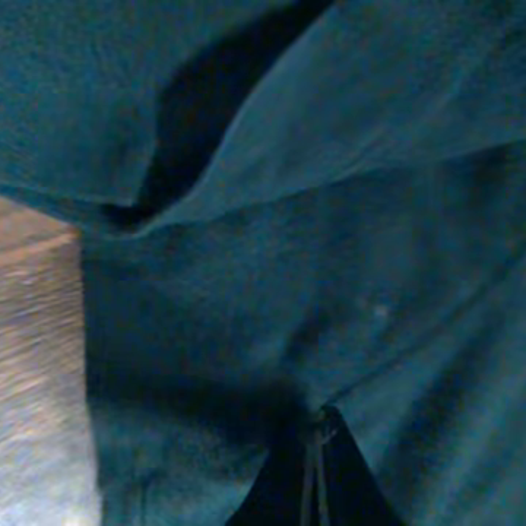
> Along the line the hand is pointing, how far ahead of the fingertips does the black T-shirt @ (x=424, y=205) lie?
3.6 cm or so.
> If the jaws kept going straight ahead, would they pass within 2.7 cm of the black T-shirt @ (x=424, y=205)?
no
